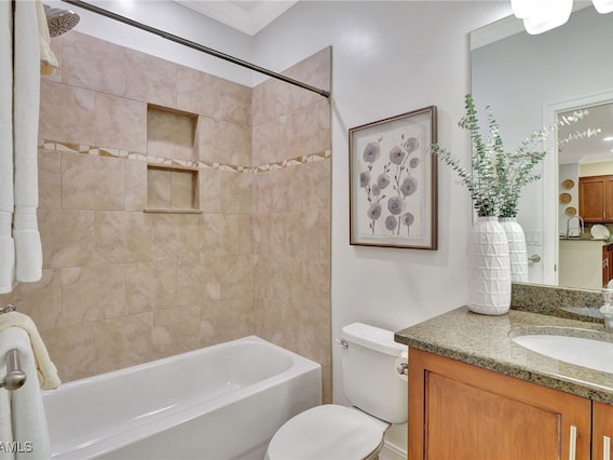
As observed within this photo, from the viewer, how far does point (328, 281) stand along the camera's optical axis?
2081mm

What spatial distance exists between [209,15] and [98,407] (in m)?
2.55

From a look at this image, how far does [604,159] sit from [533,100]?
0.33m

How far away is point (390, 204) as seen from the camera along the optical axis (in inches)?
69.3

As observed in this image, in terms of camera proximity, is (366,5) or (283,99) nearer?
(366,5)

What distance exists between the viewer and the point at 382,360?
1549 mm

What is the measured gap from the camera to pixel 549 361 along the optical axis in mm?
864

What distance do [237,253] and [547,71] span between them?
6.74ft

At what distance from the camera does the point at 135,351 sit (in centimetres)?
211

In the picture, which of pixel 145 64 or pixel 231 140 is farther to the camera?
pixel 231 140

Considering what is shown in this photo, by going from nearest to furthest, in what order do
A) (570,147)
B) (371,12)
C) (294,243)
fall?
1. (570,147)
2. (371,12)
3. (294,243)

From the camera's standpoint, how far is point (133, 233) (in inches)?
82.2

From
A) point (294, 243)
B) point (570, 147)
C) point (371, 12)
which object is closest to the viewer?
point (570, 147)

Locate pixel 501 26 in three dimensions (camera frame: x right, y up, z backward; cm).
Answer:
(78, 81, -138)

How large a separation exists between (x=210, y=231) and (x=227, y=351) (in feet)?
2.81

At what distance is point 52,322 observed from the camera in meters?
1.82

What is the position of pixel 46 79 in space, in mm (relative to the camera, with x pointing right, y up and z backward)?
(-1341, 777, -1766)

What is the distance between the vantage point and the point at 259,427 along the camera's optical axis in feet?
5.74

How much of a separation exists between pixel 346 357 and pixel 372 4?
1827 mm

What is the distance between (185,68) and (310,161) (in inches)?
41.1

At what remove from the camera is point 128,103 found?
6.72ft

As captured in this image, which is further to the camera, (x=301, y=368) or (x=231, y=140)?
(x=231, y=140)

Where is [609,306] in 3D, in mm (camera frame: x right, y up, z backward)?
(951, -239, -1091)
